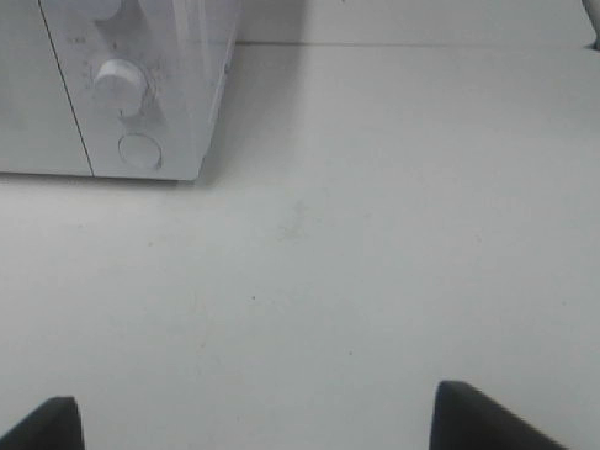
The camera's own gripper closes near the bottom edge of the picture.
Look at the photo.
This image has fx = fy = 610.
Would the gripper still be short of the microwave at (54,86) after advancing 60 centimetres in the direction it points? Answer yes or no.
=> No
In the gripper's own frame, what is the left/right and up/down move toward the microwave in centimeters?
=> 13.7 centimetres to the left and 3.6 centimetres up.
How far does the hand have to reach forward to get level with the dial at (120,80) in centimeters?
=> Roughly 35.8 centimetres ahead of the tips.
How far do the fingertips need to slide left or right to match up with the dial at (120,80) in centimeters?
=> 8.1 centimetres to the left to line up with the dial at (120,80).
